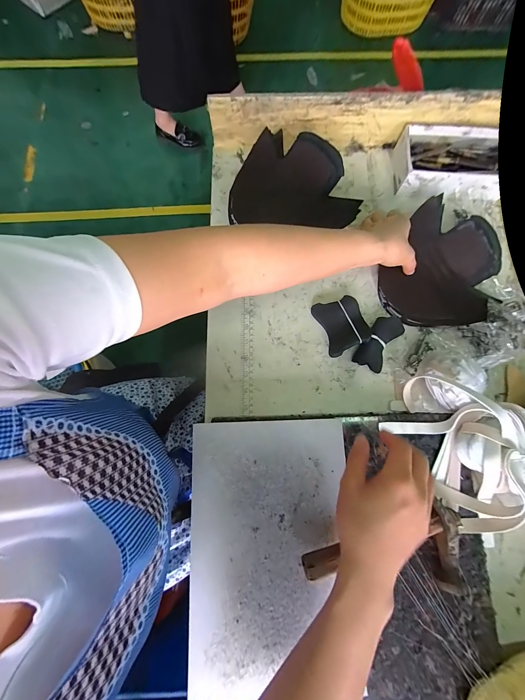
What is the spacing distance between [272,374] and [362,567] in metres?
0.25

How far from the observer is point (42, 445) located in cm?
17.0

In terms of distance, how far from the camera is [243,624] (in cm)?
30.7

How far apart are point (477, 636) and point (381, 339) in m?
0.38

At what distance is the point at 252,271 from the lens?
261 mm

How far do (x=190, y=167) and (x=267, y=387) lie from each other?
59.88 inches

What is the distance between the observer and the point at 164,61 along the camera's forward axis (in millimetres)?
931

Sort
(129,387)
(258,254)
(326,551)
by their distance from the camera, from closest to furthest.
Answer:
(258,254) → (326,551) → (129,387)

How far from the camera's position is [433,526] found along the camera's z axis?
0.33 m

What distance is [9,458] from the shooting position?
0.15 metres

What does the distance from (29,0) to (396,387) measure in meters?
2.92

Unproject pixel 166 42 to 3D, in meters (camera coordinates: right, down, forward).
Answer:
(-0.316, -1.009, 0.875)

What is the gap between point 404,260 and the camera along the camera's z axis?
37.7cm

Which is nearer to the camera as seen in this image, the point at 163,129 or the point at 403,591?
the point at 403,591

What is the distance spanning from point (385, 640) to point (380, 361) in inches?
13.77

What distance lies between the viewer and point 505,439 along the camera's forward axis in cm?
33.1

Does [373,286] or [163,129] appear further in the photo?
[163,129]

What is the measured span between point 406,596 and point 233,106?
29.37 inches

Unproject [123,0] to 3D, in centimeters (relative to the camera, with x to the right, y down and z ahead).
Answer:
(-75.1, -188.4, 143.8)

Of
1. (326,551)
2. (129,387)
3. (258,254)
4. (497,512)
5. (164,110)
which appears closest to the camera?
(258,254)

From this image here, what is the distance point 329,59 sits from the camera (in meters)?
1.57

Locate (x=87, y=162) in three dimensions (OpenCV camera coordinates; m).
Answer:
(-1.062, -1.139, 1.619)

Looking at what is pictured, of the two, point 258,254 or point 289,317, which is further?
point 289,317
